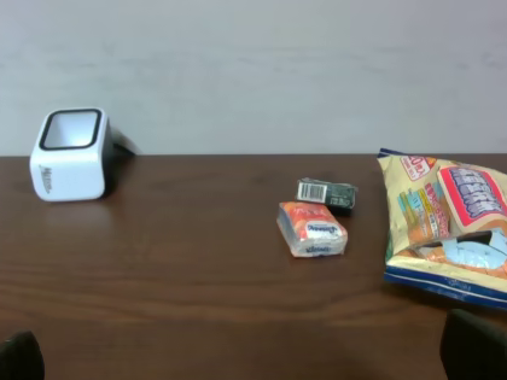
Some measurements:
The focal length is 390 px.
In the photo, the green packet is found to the right of the gripper.
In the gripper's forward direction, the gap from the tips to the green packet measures 340 millimetres.
